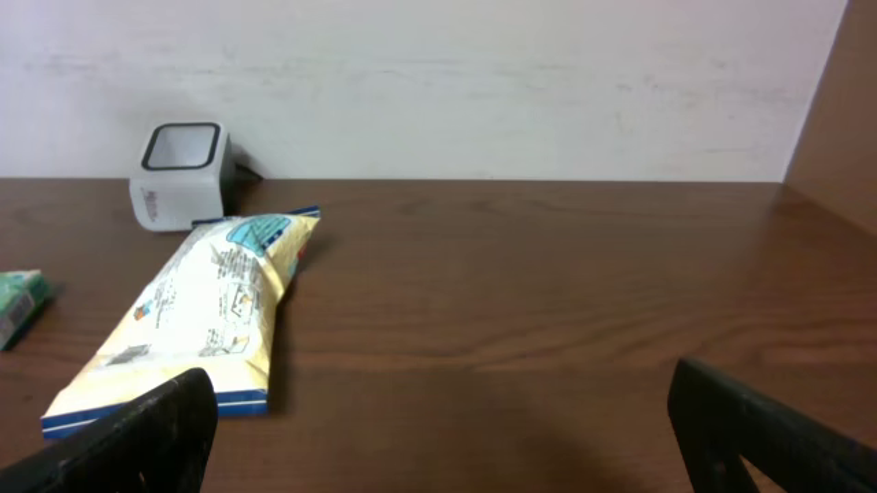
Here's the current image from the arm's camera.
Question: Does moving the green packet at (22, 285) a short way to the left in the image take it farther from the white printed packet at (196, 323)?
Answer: Yes.

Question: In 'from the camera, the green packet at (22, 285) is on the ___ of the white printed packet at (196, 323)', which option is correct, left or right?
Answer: Left.

